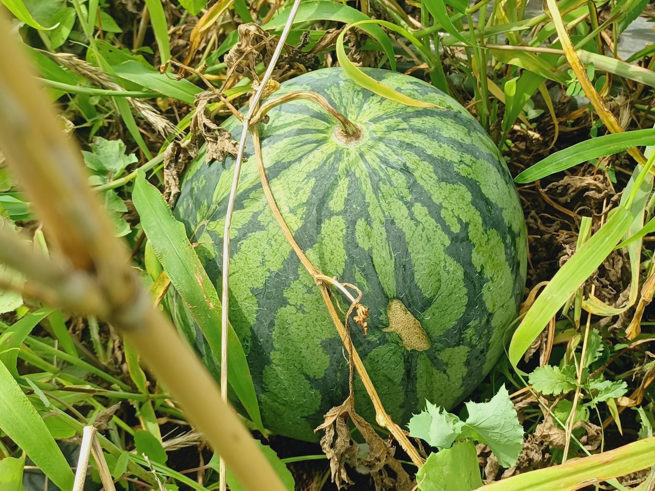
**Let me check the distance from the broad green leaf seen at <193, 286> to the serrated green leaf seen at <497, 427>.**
8.3 in.

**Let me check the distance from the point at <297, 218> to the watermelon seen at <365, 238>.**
1.8 in.

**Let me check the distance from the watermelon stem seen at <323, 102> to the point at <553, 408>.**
10.9 in.

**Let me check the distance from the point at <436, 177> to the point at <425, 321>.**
3.7 in.

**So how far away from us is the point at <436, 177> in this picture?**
23.1 in.

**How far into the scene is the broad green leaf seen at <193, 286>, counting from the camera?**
22.9 in.

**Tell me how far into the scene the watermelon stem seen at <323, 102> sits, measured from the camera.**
23.3 in.

